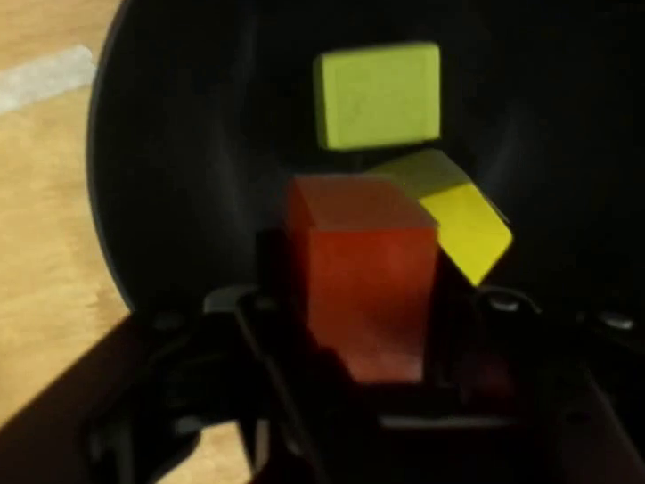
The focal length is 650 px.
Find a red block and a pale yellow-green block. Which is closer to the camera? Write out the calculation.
Red block: at (373, 299), depth: about 13.7 cm
Pale yellow-green block: at (380, 99), depth: about 18.9 cm
Compare the depths: 13.7 < 18.9
Closer to the camera: red block
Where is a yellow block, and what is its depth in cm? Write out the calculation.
Position in the image: (473, 229)
Edges: (407, 158), (497, 261)
Size in pixels = sqrt((497 - 407)^2 + (261 - 158)^2) = 137 px
True size: about 4.3 cm
Distance from the camera = focal length * true size / size in pixels = 650 * 4.3 / 137 = 20.4 cm
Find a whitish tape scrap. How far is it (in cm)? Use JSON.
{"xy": [39, 77], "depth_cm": 22.2}
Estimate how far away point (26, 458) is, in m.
0.085
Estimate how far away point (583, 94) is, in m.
0.204
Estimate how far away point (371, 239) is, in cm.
13.4
